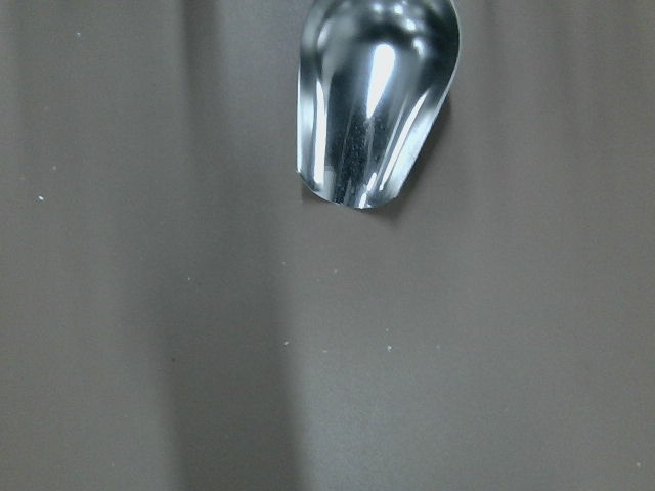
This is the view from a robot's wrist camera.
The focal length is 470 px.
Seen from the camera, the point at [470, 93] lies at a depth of 32.2 cm.
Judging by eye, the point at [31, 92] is 33.1 cm from the camera.
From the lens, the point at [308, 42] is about 29.1 cm away.
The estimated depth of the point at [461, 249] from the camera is 32.3 cm.
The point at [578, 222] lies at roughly 32.0 cm from the camera.
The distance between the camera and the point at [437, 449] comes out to 32.4 cm.
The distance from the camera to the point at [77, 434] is 33.1 cm.
